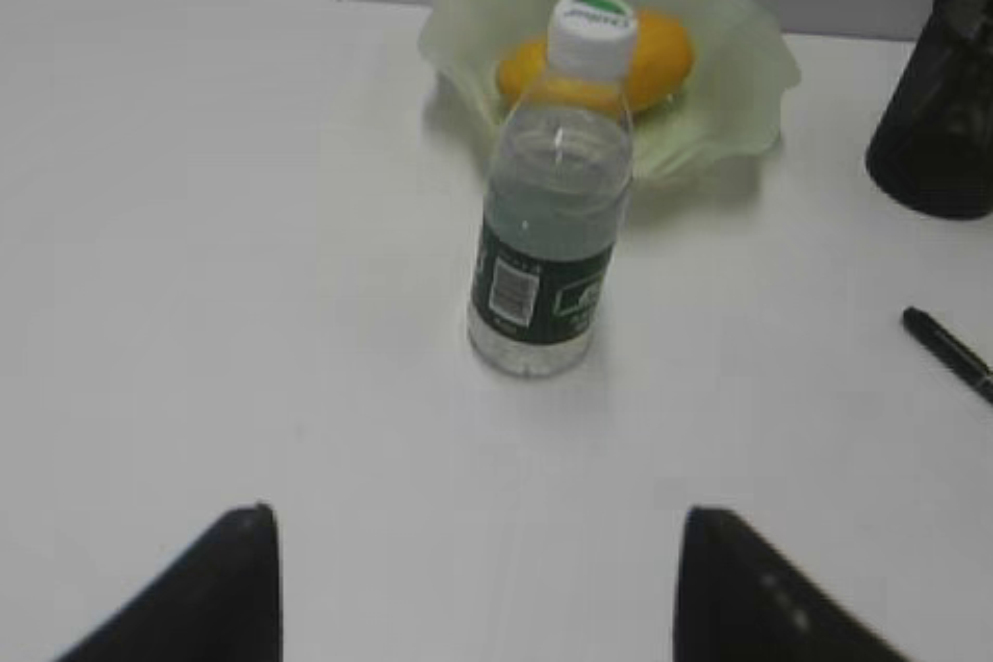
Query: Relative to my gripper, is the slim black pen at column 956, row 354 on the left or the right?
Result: right
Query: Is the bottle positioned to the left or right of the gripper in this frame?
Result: right
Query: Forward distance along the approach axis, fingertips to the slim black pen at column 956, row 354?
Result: approx. 34.5 centimeters
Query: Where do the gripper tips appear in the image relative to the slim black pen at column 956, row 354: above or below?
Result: below
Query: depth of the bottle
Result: approx. 38.4 centimeters
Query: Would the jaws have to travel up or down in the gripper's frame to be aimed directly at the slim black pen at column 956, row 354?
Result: down
